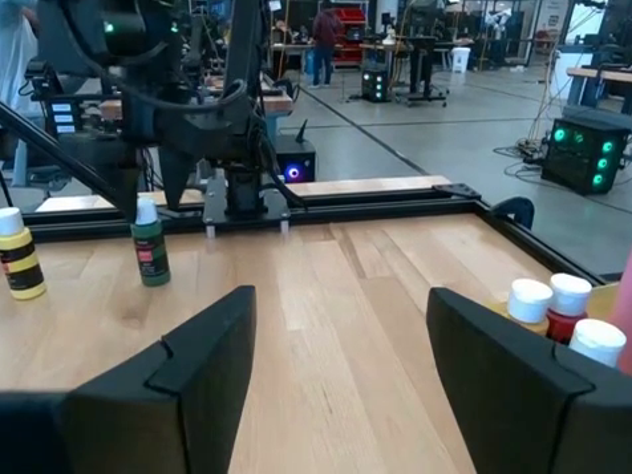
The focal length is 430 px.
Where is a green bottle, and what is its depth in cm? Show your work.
Position in the image: (150, 246)
Edge pixels: (140, 198), (157, 285)
Apparent size = √((157 − 140)² + (285 − 198)²) = 89 px
Actual size ≈ 10.3 cm
Distance from the camera = focal length × actual size ÷ apparent size = 430 × 10.3 ÷ 89 = 49.8 cm
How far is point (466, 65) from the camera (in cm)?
583.3
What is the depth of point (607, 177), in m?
3.130
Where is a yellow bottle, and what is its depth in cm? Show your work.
Position in the image: (13, 255)
Edge pixels: (4, 209), (29, 297)
Apparent size = √((29 − 4)² + (297 − 209)²) = 91 px
Actual size ≈ 10.0 cm
Distance from the camera = focal length × actual size ÷ apparent size = 430 × 10.0 ÷ 91 = 47.3 cm
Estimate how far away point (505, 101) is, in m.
5.670
